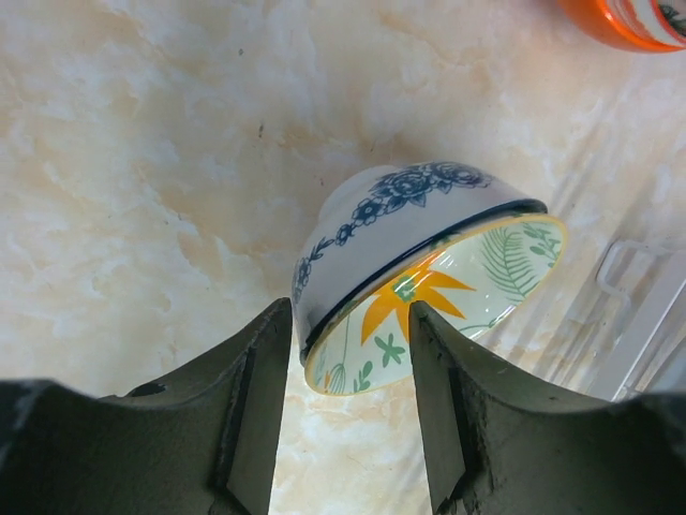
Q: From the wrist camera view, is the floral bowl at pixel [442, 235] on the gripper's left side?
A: No.
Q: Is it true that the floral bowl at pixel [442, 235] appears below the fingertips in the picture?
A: No.
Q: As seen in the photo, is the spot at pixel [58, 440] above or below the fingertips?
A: Below.
